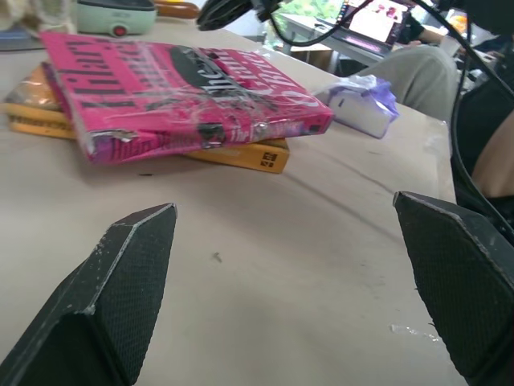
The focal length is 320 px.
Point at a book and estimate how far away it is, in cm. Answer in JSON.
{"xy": [138, 100], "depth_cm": 22.4}
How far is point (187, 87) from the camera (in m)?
0.26
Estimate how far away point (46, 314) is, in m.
0.06
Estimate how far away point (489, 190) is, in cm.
68.3
